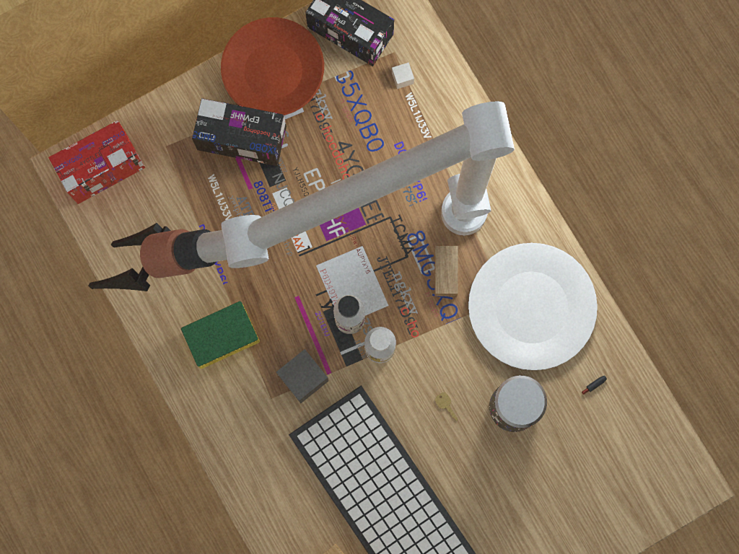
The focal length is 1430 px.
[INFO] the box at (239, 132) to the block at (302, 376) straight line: 0.38 m
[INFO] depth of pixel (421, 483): 2.10 m
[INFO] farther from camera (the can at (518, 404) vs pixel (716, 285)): pixel (716, 285)
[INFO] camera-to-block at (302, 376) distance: 2.09 m
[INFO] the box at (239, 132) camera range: 2.13 m
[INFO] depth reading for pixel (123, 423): 3.05 m
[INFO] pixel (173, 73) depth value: 2.60 m
